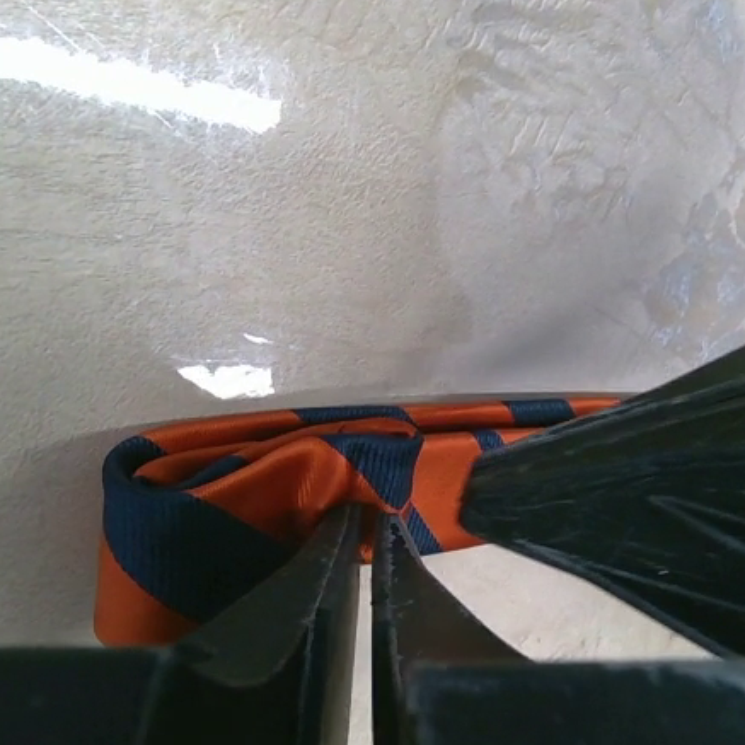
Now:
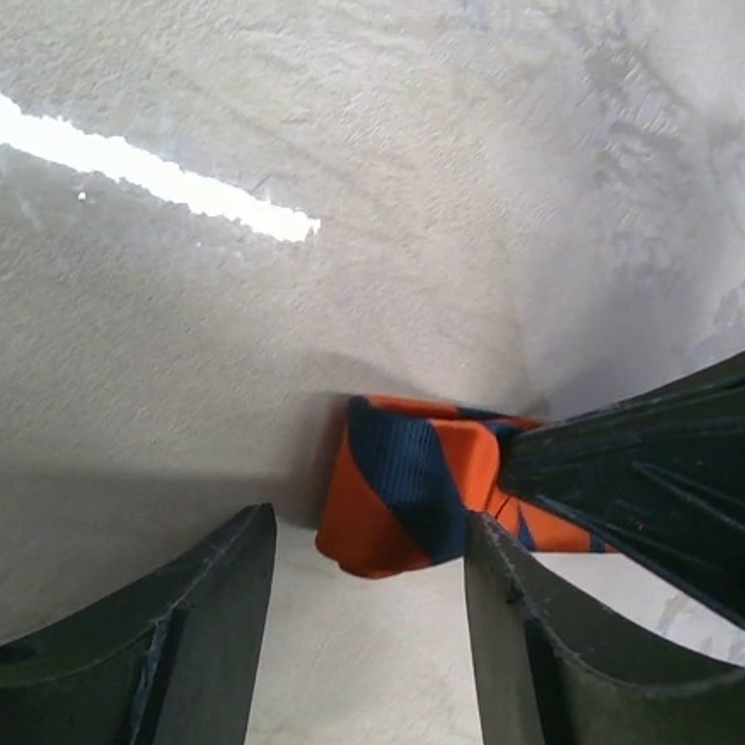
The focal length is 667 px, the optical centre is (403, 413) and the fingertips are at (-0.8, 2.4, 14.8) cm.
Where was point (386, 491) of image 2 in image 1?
[149, 582]
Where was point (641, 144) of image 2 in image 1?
[530, 28]
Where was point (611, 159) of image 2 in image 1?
[481, 59]
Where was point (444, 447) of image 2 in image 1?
[235, 510]
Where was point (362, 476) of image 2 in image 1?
[124, 571]
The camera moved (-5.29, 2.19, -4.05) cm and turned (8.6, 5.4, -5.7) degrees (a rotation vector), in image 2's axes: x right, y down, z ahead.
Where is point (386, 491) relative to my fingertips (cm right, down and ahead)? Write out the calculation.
Same point in image 1: (149, 582)
Lens distortion: small
Without the rotation = (149, 582) rotated by (-8.6, -5.4, 5.7) degrees = (36, 671)
Disparity in x = 36 - 386 = -350 px
Pixels from centre = 36 - 403 = -367 px
Depth = (focal length × move right - pixels from centre × move ahead) / disparity = (667 × (-5.29) - (-367) × (-4.05)) / (-350) = (-3528.43 - 1486.35) / (-350) = -5014.78 / (-350) = 14.3 cm
Right of the camera = (x - centre x) × depth / focal length = (386 - 403) × 14.3 / 667 = -0.4 cm
Down from the camera = (y - centre y) × depth / focal length = (491 - 413) × 14.3 / 667 = 1.7 cm
From the fingertips = (right, down, depth) - fingertips = (-0.4, 1.7, 14.3) - (-0.8, 2.4, 14.8) = (0.4, -0.7, -0.5) cm
If I closed now, would that point be between the fingertips? yes
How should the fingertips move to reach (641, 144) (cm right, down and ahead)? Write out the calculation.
Same point in image 1: (530, 28)
Lens distortion: small
Without the rotation = (530, 28) rotated by (-8.6, -5.4, 5.7) degrees = (489, 166)
Disparity in x = 489 - 641 = -152 px
Pixels from centre = 489 - 403 = 86 px
Depth = (focal length × move right - pixels from centre × move ahead) / disparity = (667 × (-5.29) - 86 × (-4.05)) / (-152) = (-3528.43 - (-348.3)) / (-152) = -3180.13 / (-152) = 20.9 cm
Right of the camera ≈ 7.6 cm
Down from the camera ≈ -8.5 cm
From the fingertips = (right, down, depth) - fingertips = (7.6, -8.5, 20.9) - (-0.8, 2.4, 14.8) = (8.4, -10.9, 6.1) cm
If I closed now, would that point be between the fingertips? no
